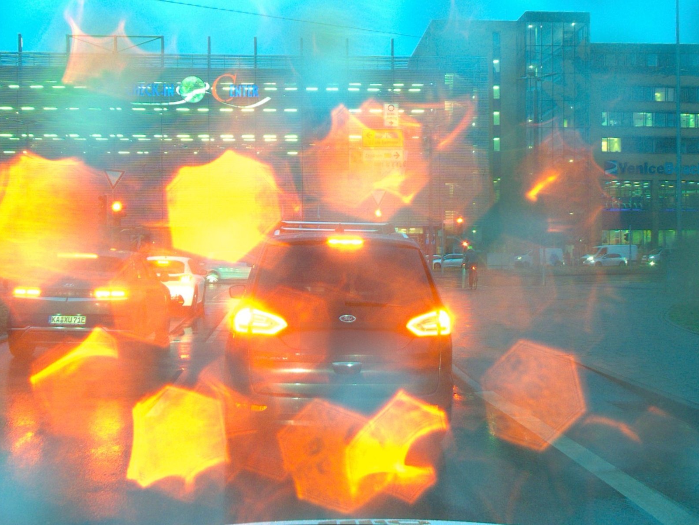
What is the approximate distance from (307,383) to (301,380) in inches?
1.8

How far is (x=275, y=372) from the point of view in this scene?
503cm

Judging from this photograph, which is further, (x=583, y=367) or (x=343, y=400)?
(x=583, y=367)

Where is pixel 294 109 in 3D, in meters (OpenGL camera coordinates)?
(-2.14, 5.63, -27.18)

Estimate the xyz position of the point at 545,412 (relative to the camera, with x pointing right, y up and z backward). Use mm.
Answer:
(2009, -1466, -7303)

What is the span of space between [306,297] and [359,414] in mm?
881

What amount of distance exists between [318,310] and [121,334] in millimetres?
5930

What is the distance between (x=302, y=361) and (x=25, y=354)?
21.0 ft

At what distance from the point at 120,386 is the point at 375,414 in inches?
171

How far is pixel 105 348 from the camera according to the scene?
1007 centimetres

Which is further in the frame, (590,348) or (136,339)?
(590,348)

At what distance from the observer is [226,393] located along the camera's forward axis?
4.96 meters

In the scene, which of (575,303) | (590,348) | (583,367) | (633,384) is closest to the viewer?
(633,384)

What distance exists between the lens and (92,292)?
999 centimetres

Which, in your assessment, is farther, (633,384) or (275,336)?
(633,384)

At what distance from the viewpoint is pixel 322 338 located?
5.06 metres

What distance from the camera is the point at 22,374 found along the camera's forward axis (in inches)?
380

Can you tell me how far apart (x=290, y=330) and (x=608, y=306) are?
47.6ft

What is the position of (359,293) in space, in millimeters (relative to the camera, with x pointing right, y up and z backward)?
(70, -217, -5124)

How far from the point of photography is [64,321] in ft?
32.5

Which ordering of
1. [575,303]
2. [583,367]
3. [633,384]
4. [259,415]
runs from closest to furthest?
[259,415], [633,384], [583,367], [575,303]

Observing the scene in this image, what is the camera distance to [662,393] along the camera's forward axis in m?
7.99

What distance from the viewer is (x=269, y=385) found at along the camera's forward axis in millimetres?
5052
